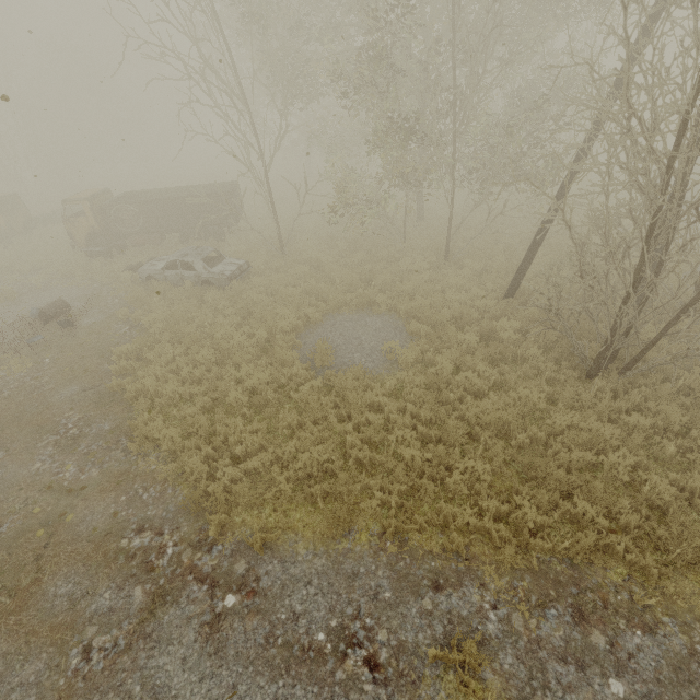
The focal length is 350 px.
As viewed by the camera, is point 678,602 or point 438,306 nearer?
point 678,602

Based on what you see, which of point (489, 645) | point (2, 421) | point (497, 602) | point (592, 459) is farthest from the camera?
point (2, 421)

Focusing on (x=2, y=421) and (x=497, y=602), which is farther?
(x=2, y=421)

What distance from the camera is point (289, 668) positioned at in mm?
4449

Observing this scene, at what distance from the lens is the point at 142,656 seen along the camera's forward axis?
465 centimetres

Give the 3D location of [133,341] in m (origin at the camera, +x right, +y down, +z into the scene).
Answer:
(-6.11, -0.23, 9.91)

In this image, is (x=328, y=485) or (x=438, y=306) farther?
(x=438, y=306)

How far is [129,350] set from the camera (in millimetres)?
10148

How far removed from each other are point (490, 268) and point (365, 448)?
955cm

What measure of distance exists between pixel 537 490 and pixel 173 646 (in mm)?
5737

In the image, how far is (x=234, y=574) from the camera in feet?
17.7

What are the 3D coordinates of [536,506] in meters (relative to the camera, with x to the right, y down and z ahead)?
(3.12, 2.63, 5.86)

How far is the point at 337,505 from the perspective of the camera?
601cm

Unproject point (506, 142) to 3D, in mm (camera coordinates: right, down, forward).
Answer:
(5311, -7014, 11844)

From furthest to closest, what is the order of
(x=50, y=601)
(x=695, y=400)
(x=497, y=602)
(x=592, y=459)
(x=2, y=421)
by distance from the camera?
(x=2, y=421), (x=695, y=400), (x=592, y=459), (x=50, y=601), (x=497, y=602)

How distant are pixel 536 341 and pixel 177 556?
30.8 ft

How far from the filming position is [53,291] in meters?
14.9

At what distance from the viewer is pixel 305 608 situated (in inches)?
196

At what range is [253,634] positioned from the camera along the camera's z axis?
4.76 meters

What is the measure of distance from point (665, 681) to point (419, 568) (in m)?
2.98

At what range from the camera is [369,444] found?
7234 millimetres

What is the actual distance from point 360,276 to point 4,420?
11114 millimetres
